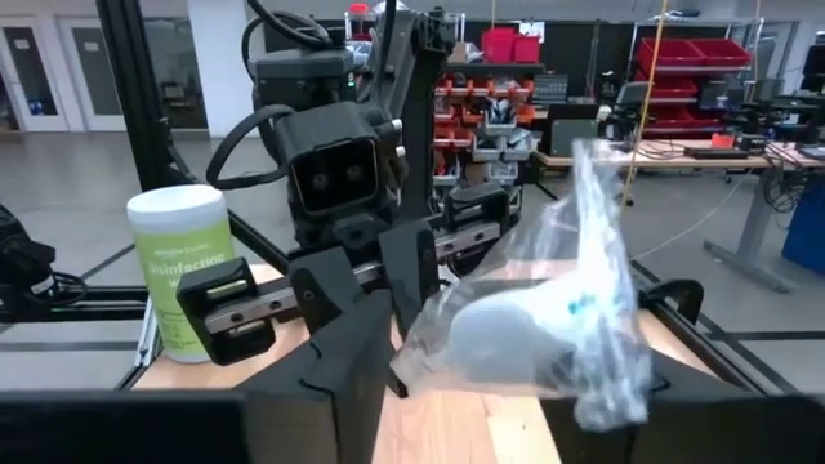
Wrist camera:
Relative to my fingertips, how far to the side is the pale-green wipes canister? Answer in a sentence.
To be in line with the pale-green wipes canister, the fingertips should slide 0.28 meters left.
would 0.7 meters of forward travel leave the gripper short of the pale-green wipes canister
no
